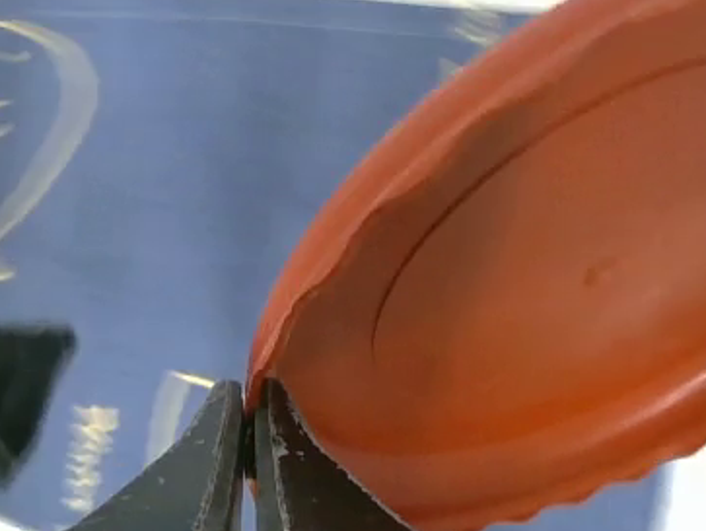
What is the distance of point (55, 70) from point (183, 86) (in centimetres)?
11.0

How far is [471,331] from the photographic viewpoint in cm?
17.8

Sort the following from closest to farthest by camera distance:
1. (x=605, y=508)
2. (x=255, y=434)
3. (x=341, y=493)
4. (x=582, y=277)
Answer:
(x=341, y=493) → (x=255, y=434) → (x=582, y=277) → (x=605, y=508)

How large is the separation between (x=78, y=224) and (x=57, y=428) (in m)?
0.158

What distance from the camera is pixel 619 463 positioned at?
0.213 m

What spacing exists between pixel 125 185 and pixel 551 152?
1.450 ft

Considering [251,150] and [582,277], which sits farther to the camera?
[251,150]

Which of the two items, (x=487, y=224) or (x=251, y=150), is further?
(x=251, y=150)

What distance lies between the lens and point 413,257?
0.154 meters

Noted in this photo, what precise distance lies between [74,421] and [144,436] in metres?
0.062

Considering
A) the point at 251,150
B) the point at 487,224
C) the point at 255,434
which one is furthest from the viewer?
the point at 251,150

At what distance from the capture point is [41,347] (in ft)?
1.049

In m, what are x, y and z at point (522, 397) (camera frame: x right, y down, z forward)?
(0.042, 0.034, 0.198)

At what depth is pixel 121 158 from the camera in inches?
21.36

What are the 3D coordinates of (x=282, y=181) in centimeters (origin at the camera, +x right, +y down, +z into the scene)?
(-4.8, -5.6, 51.2)

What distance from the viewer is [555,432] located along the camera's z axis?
207 mm

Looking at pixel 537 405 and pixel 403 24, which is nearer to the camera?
pixel 537 405

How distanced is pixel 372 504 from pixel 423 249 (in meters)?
0.075

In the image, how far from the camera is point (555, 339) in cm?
19.0

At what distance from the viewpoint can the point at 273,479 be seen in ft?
0.306

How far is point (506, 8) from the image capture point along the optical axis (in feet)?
1.559

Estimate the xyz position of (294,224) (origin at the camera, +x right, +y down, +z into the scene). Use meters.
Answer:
(-0.040, -0.027, 0.509)

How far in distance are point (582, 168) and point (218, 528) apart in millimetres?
110
